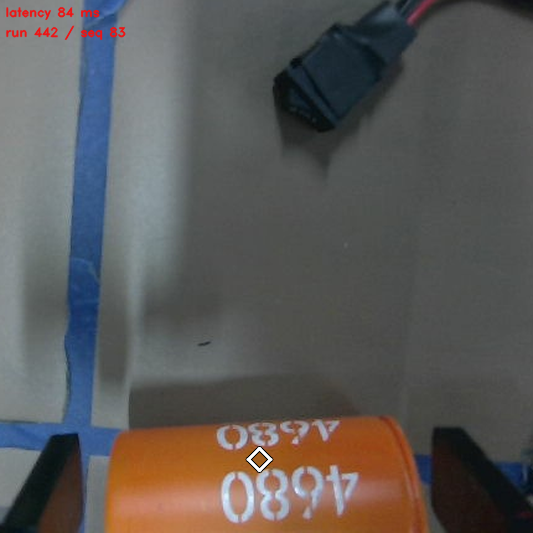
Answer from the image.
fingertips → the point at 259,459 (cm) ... 0.9
